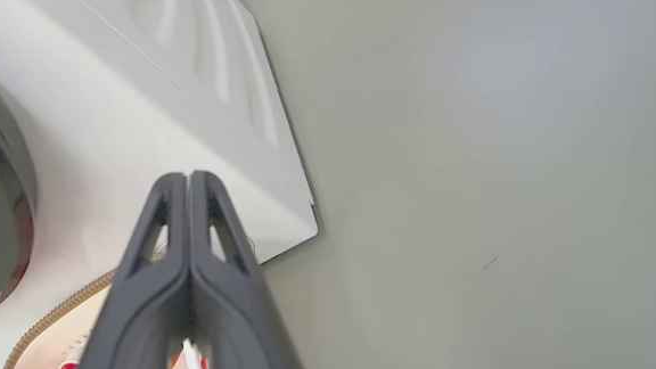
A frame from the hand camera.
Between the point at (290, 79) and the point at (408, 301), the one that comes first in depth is the point at (408, 301).
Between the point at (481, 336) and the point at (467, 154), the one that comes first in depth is the point at (481, 336).
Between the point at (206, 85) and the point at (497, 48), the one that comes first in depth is the point at (206, 85).
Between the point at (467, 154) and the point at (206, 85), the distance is 27.7 cm.
